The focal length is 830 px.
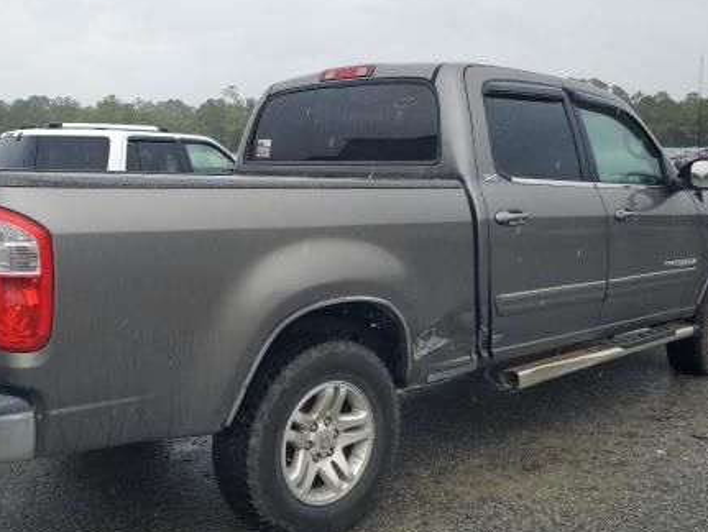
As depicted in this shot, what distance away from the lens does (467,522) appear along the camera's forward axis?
3418mm

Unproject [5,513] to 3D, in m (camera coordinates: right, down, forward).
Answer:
(-1.50, 1.07, 3.46)

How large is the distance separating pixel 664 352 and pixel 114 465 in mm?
4582

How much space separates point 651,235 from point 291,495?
2.84 m

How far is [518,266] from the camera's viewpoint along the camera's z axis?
3868mm

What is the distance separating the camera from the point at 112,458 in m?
4.12

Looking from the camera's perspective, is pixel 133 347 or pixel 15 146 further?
pixel 15 146

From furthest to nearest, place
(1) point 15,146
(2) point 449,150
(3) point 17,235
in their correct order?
1. (1) point 15,146
2. (2) point 449,150
3. (3) point 17,235

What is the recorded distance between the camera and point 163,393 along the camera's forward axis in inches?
106

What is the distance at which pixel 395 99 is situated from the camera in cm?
411

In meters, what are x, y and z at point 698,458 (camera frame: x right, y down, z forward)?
(1.75, 0.98, 4.20)

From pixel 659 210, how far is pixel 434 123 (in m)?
1.78

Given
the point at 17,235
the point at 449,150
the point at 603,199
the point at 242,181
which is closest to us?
the point at 17,235

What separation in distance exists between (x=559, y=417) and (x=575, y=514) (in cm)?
143

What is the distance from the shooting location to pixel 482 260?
3.69m

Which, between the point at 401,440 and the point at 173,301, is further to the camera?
the point at 401,440

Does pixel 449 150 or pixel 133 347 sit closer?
pixel 133 347

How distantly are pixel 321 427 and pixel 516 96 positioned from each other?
203 cm

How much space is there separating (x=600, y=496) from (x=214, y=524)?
172 centimetres

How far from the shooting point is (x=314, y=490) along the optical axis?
10.6 feet

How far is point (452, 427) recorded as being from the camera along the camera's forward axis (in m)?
4.72

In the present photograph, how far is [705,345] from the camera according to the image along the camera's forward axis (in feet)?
18.5

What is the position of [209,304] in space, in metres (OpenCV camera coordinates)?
(-0.48, 0.13, 2.74)
